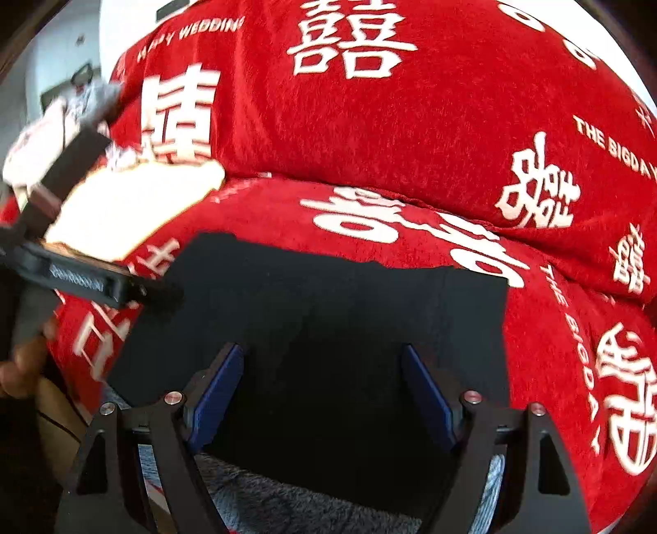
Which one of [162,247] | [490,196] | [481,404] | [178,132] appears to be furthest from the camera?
[178,132]

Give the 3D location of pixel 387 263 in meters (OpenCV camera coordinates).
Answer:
(0.072, -0.020, 0.275)

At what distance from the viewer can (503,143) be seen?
28.5cm

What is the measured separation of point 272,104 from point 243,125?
0.290 feet

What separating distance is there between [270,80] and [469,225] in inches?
18.44

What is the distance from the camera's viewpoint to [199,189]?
0.447 metres

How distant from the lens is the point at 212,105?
17.64 inches

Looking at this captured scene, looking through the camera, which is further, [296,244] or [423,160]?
[423,160]

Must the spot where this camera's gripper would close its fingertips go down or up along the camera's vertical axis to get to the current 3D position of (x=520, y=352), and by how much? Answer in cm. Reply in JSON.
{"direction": "down", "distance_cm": 3.5}

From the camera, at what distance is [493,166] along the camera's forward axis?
1.018ft

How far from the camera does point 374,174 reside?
16.13 inches

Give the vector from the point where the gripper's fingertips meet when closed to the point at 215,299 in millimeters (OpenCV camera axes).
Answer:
(-75, -23, 35)

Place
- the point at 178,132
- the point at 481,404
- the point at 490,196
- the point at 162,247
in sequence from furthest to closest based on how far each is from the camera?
the point at 178,132 > the point at 490,196 > the point at 162,247 > the point at 481,404

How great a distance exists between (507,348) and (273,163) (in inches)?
19.72

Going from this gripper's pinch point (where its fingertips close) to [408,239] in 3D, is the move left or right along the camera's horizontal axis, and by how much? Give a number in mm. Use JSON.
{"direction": "right", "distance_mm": 113}

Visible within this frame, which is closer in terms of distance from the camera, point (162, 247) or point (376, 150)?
point (162, 247)

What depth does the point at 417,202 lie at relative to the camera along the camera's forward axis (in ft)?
1.375

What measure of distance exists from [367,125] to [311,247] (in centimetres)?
24.2

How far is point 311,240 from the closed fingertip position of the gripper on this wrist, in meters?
0.196

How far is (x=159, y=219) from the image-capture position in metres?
0.358

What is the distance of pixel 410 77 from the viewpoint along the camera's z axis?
296 millimetres

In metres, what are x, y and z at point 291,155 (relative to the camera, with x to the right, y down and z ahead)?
(-0.059, -0.240, 0.445)

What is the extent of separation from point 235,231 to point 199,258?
0.440 feet

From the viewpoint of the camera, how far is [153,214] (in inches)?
14.69

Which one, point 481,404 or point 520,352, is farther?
point 520,352

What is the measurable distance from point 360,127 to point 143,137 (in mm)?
628

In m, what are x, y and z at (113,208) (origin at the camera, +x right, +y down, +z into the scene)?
(-0.445, -0.153, 0.388)
